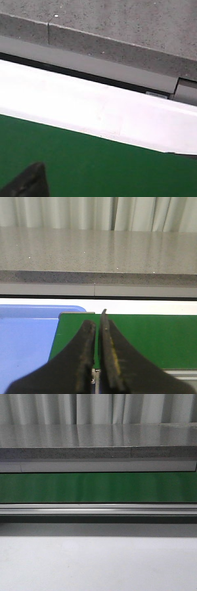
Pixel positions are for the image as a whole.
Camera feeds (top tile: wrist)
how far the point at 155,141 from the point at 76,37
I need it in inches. About 8.0 in.
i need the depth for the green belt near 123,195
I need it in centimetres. About 33.1 cm from the camera.
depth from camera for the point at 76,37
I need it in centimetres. Roughly 51.1 cm.
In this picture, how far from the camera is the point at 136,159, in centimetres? The depth is 36.5 cm.
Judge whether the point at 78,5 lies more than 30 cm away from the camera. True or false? true
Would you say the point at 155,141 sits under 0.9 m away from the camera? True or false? true
